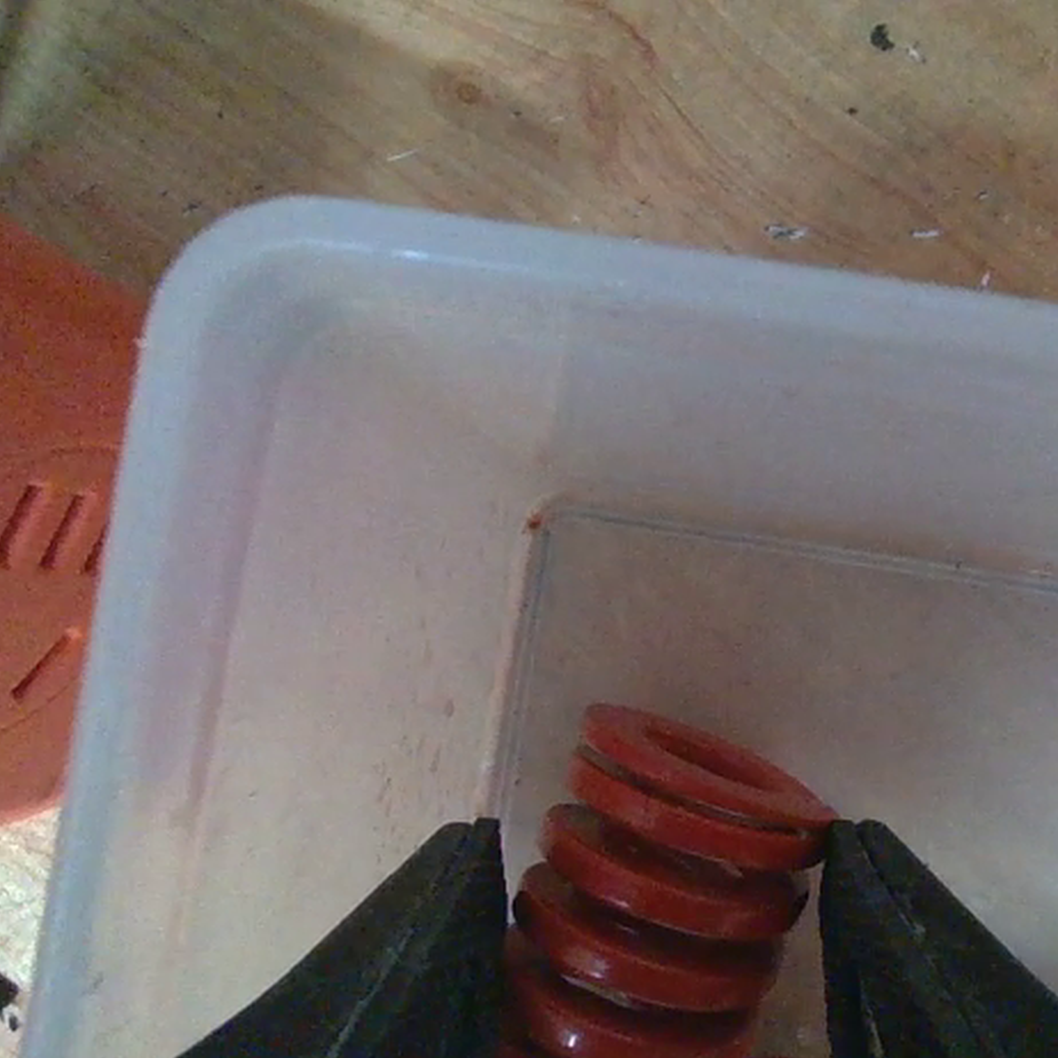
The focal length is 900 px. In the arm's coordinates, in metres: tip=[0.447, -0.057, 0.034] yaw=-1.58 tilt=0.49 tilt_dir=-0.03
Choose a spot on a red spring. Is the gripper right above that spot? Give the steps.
Red spring: pixel (658, 908)
Spot straight below the gripper: (663, 867)
Gap right in the image ≈ 0.000 m
Gap up in the image ≈ 0.000 m
Image right, in the arm's axes = (cos(yaw), sin(yaw)) = (cos(-1.58), sin(-1.58)) = (-0.009, -1.000)
Image up, in the arm's axes = (-sin(yaw), cos(yaw)) = (1.000, -0.009)
Move = gap right × image right + gap up × image up = 0.000 × (-0.009, -1.000) + 0.000 × (1.000, -0.009) = (0.000, 0.000) m
Target = tip + move = (0.447, -0.057) + (0.000, 0.000) = (0.447, -0.057) m
Distance to move = √(0.000² + 0.000²) = 0.000 m
Lined up (within 0.02 m)? 0.000 < 0.02, so yes
